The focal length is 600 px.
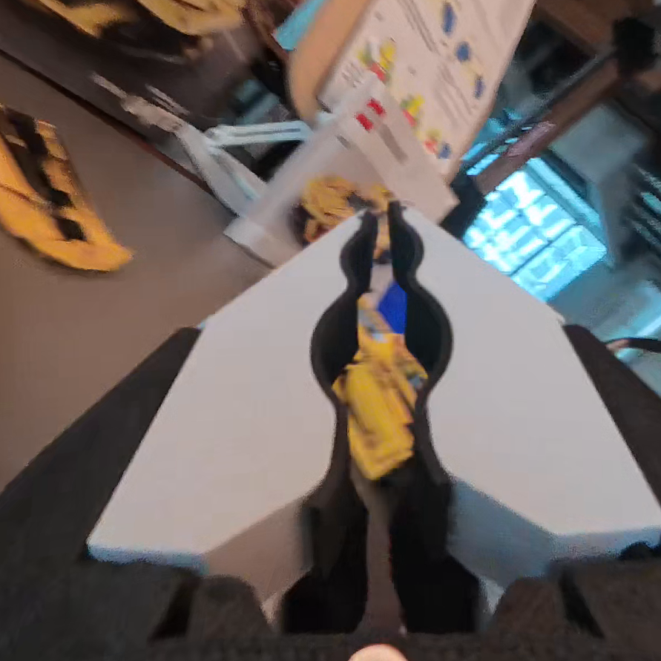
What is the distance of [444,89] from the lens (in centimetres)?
66.8

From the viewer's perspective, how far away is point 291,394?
0.280 feet

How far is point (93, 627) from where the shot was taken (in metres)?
0.063

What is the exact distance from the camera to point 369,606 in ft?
0.981

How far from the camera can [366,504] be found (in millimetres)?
377

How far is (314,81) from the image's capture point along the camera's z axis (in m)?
0.520
